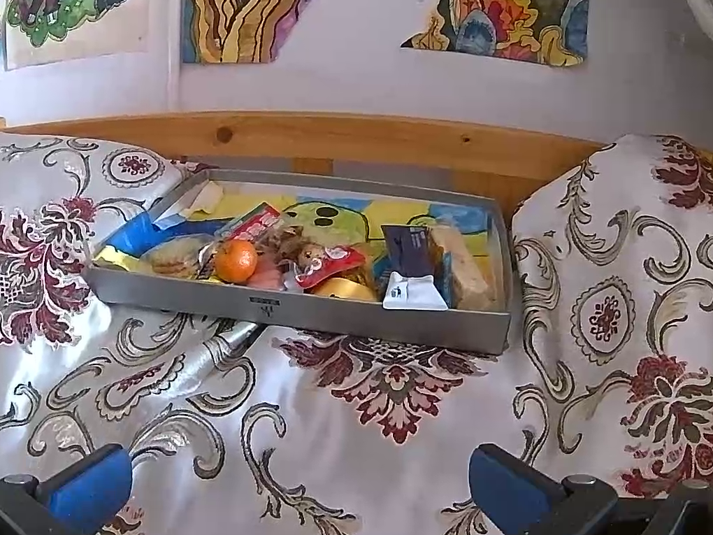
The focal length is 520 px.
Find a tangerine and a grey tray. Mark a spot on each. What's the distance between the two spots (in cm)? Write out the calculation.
Tangerine: pixel (238, 259), depth ≈ 42.5 cm
Grey tray: pixel (474, 331), depth ≈ 35.6 cm
Offset in the image plane ≈ 18.4 cm
Depth offset = 42.5 − 35.6 = 6.9 cm
Total distance = √(offset in the image plane² + depth offset²) = √(18.4² + 6.9²) = 19.7 cm
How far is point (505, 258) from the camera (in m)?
0.428
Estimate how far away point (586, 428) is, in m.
0.306
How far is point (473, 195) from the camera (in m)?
0.559
